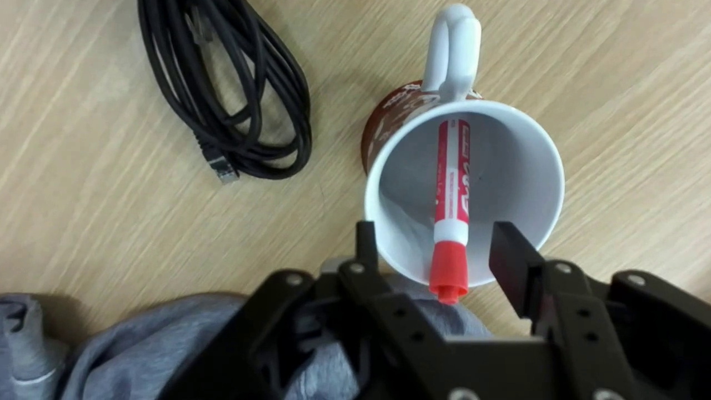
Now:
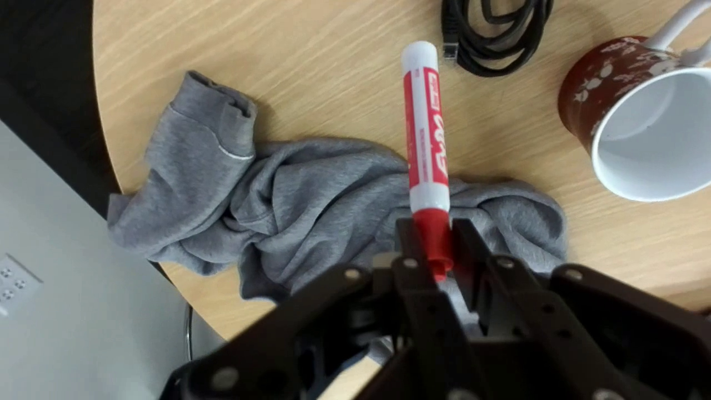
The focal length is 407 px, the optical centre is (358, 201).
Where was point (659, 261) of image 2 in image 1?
hidden
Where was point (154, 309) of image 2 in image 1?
out of view
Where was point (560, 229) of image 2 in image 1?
[460, 323]
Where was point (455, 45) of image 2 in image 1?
[223, 159]
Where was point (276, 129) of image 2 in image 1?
[92, 318]
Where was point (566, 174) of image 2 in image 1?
hidden
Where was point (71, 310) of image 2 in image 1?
out of view
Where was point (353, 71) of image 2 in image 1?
[142, 225]
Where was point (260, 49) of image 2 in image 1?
[25, 239]
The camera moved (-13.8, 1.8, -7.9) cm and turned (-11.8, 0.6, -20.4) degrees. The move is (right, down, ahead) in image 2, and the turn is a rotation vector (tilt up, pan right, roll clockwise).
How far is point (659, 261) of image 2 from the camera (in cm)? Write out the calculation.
Same point in image 1: hidden, so can't triangulate
Depth ≈ 42.2 cm
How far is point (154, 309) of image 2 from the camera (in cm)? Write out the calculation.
Same point in image 1: out of view, so can't triangulate
Depth ≈ 139.0 cm
